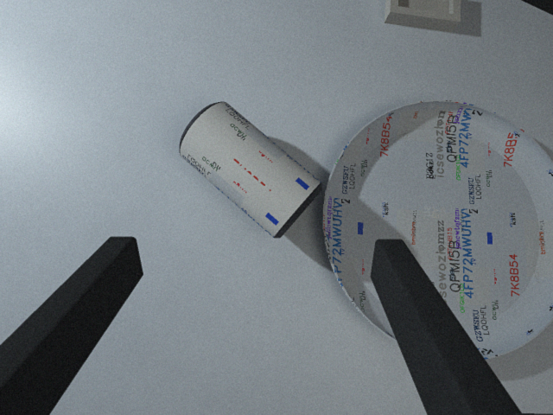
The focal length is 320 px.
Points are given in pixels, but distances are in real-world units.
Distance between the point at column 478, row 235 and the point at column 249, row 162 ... 245 mm
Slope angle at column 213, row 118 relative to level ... 12°
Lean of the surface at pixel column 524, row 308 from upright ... 68°
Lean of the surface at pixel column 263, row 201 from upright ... 56°
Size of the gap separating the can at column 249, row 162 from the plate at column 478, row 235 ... 6 mm
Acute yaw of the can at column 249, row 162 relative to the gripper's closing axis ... 40°
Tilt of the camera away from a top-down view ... 10°
